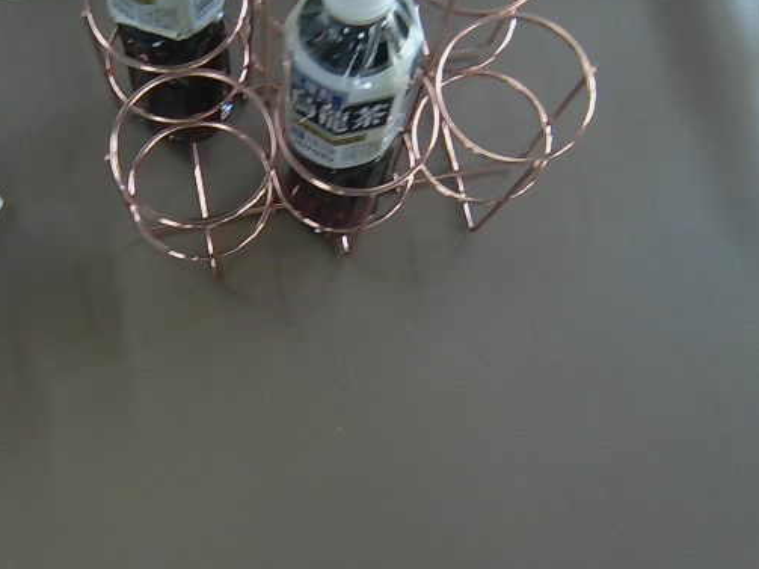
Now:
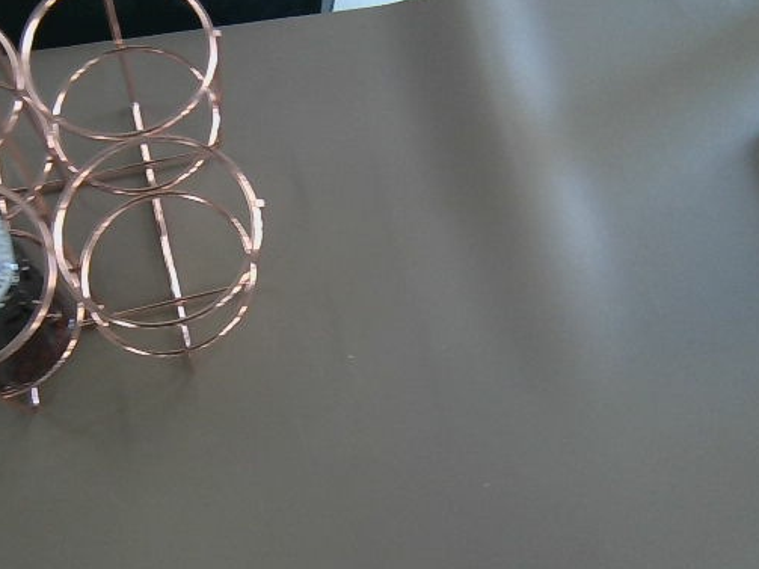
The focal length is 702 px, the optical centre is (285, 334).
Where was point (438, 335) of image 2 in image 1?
[670, 213]
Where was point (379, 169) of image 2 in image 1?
[621, 74]
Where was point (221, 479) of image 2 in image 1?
[493, 318]
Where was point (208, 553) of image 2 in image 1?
[485, 374]
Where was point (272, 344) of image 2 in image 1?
[533, 214]
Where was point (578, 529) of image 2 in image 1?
out of view
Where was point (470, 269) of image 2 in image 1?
[697, 160]
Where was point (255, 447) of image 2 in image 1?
[521, 295]
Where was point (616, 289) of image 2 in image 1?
out of view
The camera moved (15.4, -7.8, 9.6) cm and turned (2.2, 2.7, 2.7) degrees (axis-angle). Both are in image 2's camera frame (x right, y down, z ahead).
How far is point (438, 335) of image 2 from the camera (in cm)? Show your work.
Match in image 1: (670, 213)
Lens distortion: small
Corrected for the turn = (670, 213) rotated by (-2.2, -2.7, -2.7) degrees = (621, 226)
Shift in x = 621 - 438 = 183 px
Pixels from centre = 621 - 285 = 336 px
Depth = (focal length * move right - pixels from centre * move ahead) / shift = (702 * 15.4 - 336 * 9.6) / 183 = (10810.8 - 3225.6) / 183 = 7585.2 / 183 = 41.4 cm
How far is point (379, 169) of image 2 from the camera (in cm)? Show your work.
Match in image 1: (621, 74)
Lens distortion: small
Corrected for the turn = (621, 74) rotated by (-2.2, -2.7, -2.7) degrees = (566, 95)
Shift in x = 566 - 379 = 187 px
Pixels from centre = 566 - 285 = 281 px
Depth = (focal length * move right - pixels from centre * move ahead) / shift = (702 * 15.4 - 281 * 9.6) / 187 = (10810.8 - 2697.6) / 187 = 8113.2 / 187 = 43.4 cm
